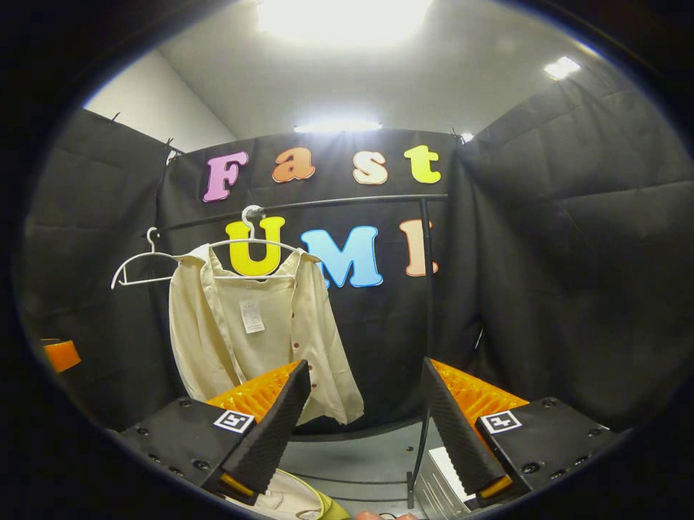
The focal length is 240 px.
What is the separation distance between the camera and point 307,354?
574 millimetres

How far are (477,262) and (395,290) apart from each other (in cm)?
44.3

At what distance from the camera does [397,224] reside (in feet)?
3.561

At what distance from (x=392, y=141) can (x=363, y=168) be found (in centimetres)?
29.7

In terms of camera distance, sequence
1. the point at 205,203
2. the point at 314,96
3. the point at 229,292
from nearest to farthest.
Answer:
the point at 229,292, the point at 205,203, the point at 314,96

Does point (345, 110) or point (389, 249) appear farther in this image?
point (345, 110)

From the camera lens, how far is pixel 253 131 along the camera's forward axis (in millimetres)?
2351

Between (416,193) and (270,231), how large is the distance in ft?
2.521

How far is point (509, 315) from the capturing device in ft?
2.437

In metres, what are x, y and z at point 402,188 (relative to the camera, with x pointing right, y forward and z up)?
(0.280, 1.115, 0.425)

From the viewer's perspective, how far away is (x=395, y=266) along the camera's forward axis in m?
1.071

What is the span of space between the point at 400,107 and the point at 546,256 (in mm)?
2393

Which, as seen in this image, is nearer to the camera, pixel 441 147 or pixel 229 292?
pixel 229 292

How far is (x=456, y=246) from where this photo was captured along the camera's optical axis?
1065 mm

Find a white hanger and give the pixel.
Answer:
(255,248)

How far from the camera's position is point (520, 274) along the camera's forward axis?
2.352 feet

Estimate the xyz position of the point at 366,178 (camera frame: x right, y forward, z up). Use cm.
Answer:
(9.4, 110.0, 47.3)

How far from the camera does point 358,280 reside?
1050 mm
